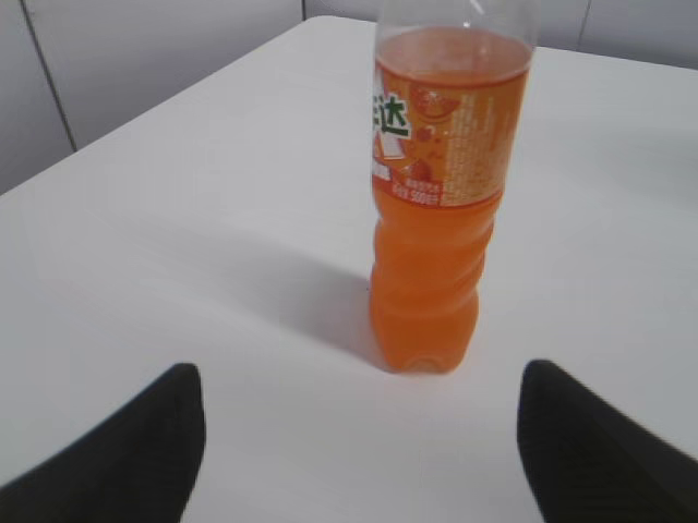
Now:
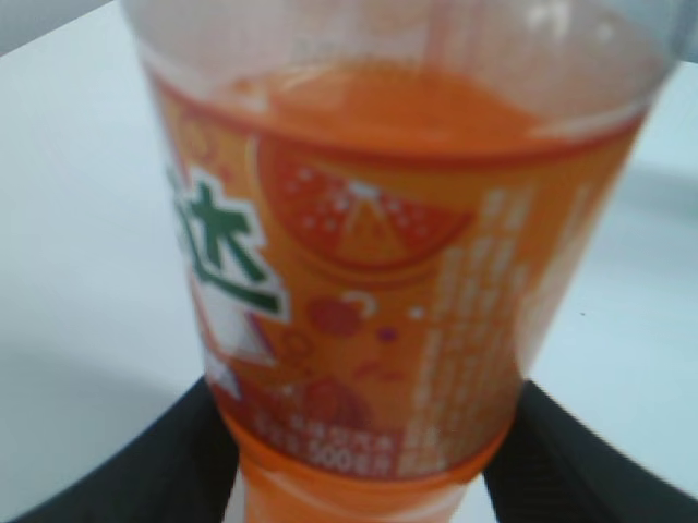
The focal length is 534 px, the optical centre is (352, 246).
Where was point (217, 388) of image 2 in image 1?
on the gripper
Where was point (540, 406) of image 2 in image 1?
on the gripper
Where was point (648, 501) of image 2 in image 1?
on the gripper
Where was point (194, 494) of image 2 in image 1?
on the gripper
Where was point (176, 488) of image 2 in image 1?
on the gripper
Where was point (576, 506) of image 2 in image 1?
on the gripper
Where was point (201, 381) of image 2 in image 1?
on the gripper
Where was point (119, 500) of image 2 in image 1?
on the gripper
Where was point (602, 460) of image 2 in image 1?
on the gripper
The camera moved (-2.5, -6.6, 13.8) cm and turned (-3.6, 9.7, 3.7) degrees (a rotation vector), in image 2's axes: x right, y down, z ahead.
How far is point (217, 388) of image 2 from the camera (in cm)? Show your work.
Match in image 1: it moves with the camera, so can't triangulate
Estimated depth: about 10.2 cm
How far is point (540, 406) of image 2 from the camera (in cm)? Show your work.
Match in image 1: it moves with the camera, so can't triangulate
Estimated depth: about 9.5 cm
